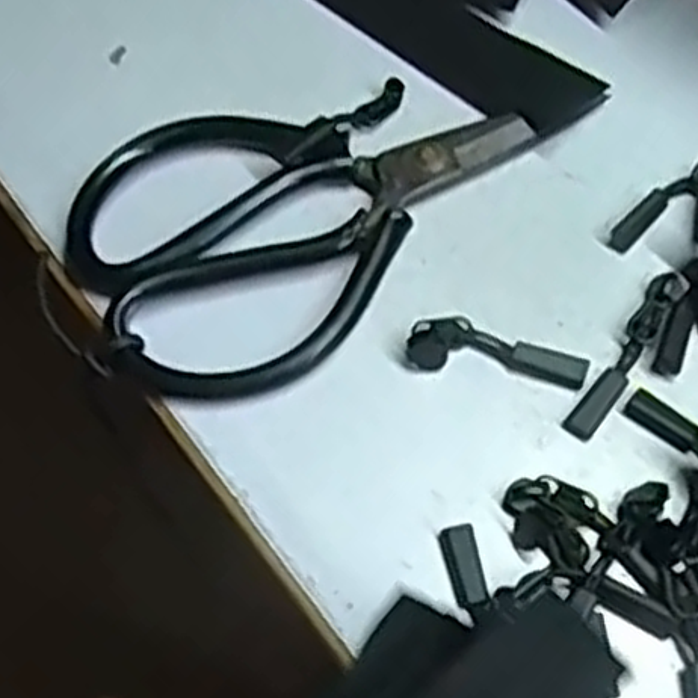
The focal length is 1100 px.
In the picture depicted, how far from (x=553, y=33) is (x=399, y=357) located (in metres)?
0.141

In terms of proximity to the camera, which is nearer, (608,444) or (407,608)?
(407,608)

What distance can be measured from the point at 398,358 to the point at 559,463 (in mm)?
60

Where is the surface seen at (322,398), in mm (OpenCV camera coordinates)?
(-8, 15, 343)

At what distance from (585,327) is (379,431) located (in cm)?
7.5

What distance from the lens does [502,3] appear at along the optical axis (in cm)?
40.4

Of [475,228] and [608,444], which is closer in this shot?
[608,444]

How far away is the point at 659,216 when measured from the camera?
363mm

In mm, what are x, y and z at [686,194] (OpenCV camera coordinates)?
(112, -51, 365)

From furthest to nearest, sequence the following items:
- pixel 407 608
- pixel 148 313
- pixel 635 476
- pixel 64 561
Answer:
pixel 64 561 > pixel 148 313 > pixel 635 476 > pixel 407 608

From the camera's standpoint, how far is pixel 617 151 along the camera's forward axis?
14.77 inches

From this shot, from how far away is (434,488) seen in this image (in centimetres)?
32.5

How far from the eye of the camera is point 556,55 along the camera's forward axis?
15.75 inches

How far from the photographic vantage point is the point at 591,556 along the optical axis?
308 millimetres

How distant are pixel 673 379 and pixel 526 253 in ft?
0.212

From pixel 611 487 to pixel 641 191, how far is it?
0.344 ft

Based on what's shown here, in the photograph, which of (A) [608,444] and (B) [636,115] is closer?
(A) [608,444]

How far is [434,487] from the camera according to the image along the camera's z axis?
325 mm

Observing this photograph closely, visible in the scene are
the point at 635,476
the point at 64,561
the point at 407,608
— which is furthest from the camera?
the point at 64,561

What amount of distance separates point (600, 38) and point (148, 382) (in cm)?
20.2

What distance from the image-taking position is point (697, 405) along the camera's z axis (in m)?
0.334

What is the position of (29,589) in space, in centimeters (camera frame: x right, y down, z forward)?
(-57.4, 43.3, 195.9)

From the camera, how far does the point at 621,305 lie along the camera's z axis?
1.153 feet
